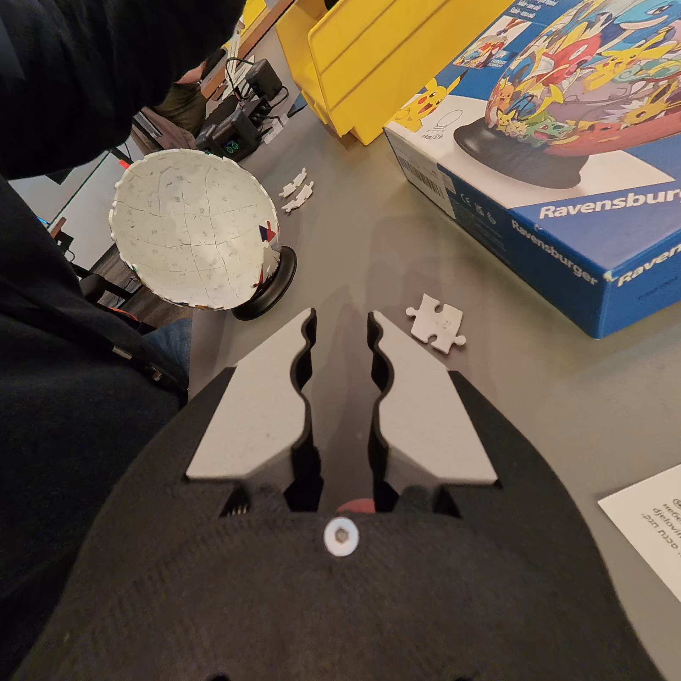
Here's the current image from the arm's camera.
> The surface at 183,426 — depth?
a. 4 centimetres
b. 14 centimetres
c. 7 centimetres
c
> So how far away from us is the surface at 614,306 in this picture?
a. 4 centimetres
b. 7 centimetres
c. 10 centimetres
c
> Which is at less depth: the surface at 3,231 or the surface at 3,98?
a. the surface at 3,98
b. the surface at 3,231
b
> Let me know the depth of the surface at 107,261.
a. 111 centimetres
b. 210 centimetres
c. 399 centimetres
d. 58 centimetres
c
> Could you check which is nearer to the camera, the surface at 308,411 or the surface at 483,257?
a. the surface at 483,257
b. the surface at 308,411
b
